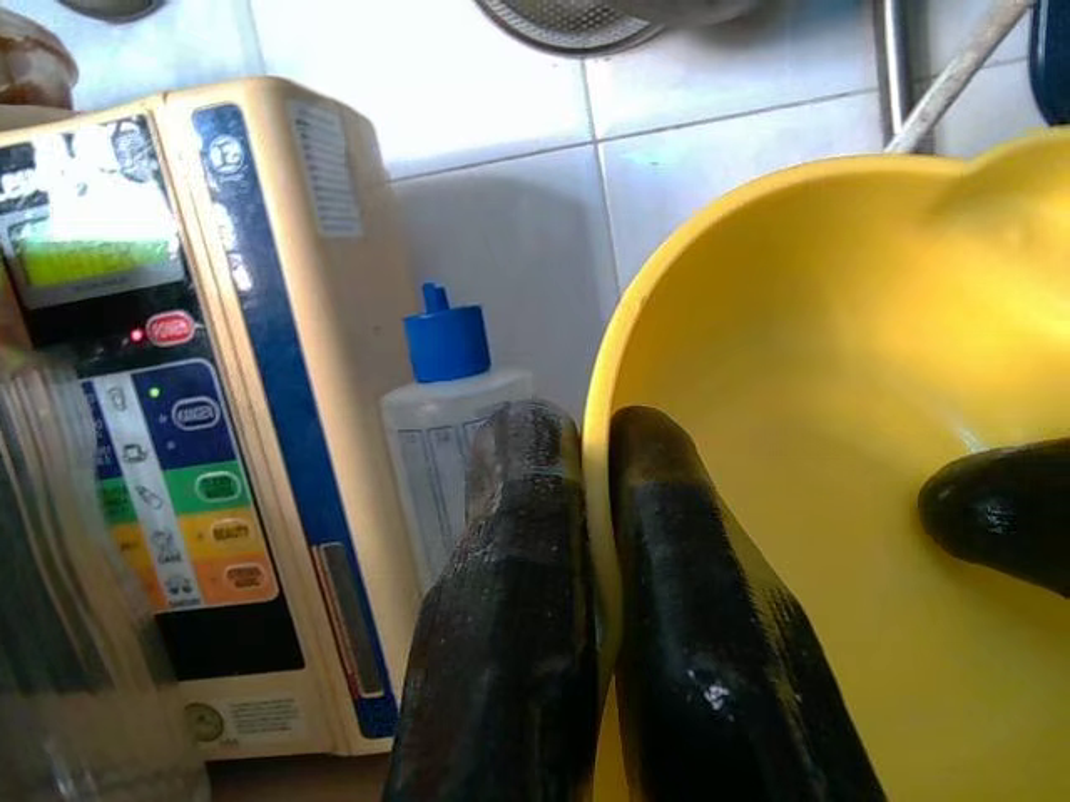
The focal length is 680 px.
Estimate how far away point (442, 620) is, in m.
0.06
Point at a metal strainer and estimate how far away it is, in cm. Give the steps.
Location: (559, 25)
Opposite edges: (502, 27), (661, 27)
Size in pixels = 661 − 502 = 159 px
Actual size ≈ 9.1 cm
Depth = focal length × actual size ÷ size in pixels = 680 × 9.1 ÷ 159 = 38.9 cm
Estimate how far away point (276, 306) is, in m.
0.25
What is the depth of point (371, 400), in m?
0.27
